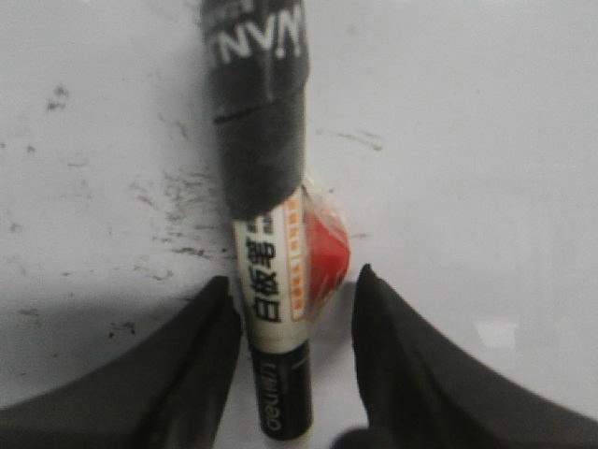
Input: Point (316, 137) closer than 4.7 centimetres to the lens? (Y/N)
Output: N.
Input: Is point (59, 342) more in the foreground than point (182, 184)? (Y/N)
Output: N.
Input: What's the distance to point (477, 389) from the camera position? Roughly is fine. Spell it out.
Output: Seven centimetres.
